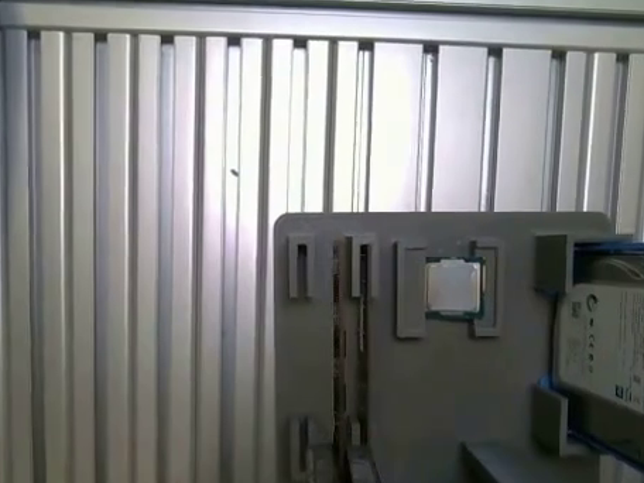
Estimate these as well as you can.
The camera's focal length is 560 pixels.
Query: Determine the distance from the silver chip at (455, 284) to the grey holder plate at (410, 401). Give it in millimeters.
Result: The distance is about 77 mm.
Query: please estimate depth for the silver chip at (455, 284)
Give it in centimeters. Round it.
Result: Depth: 33 cm.
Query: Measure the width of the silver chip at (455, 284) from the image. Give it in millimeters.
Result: I'd say 32 mm.
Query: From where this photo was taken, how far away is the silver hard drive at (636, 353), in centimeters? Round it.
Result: Approximately 26 cm.
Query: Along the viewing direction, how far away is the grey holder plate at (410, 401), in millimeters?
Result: Maybe 346 mm.
